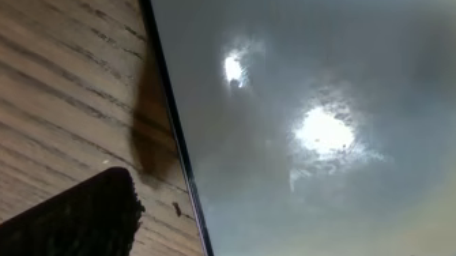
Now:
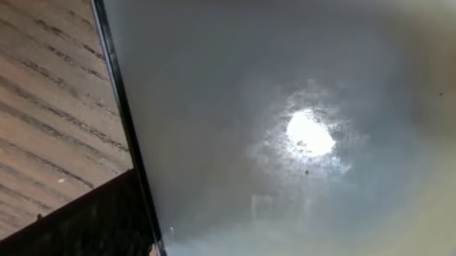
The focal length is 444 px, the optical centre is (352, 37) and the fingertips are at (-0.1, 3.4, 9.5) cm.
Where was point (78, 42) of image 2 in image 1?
[120, 24]
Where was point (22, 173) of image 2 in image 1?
[68, 155]
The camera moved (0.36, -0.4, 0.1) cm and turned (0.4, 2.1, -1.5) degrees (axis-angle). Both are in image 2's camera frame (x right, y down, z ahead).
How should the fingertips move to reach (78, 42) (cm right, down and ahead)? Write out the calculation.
In image 1: (120, 24)
Lens distortion: small
Corrected for the turn = (120, 24) rotated by (-0.4, -2.1, 1.5) degrees = (99, 20)
Shift in y = 20 - 42 = -22 px
Pixels from centre = 20 - 37 = -17 px
Depth = (focal length * move down - pixels from centre * move ahead) / shift = (444 * (-0.4) - (-17) * 0.1) / (-22) = (-177.6 - (-1.7)) / (-22) = -175.9 / (-22) = 8.0 cm
Right of the camera = (x - centre x) * depth / focal length = (78 - 352) * 8.0 / 444 = -4.9 cm
Down from the camera = (y - centre y) * depth / focal length = (42 - 37) * 8.0 / 444 = 0.1 cm
From the fingertips = (right, down, depth) - fingertips = (-4.9, 0.1, 8.0) - (-0.1, 3.4, 9.5) = (-4.8, -3.3, -1.5) cm
Between the fingers? no
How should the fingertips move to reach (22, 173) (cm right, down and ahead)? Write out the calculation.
In image 1: (68, 155)
Lens distortion: small
Corrected for the turn = (68, 155) rotated by (-0.4, -2.1, 1.5) degrees = (41, 153)
Shift in y = 153 - 173 = -20 px
Pixels from centre = 153 - 37 = 116 px
Depth = (focal length * move down - pixels from centre * move ahead) / shift = (444 * (-0.4) - 116 * 0.1) / (-20) = (-177.6 - 11.6) / (-20) = -189.2 / (-20) = 9.5 cm
Right of the camera: about -7.2 cm
Down from the camera: about 3.0 cm
From the fingertips = (right, down, depth) - fingertips = (-7.2, 3.0, 9.5) - (-0.1, 3.4, 9.5) = (-7.1, -0.4, 0.0) cm
Between the fingers? no
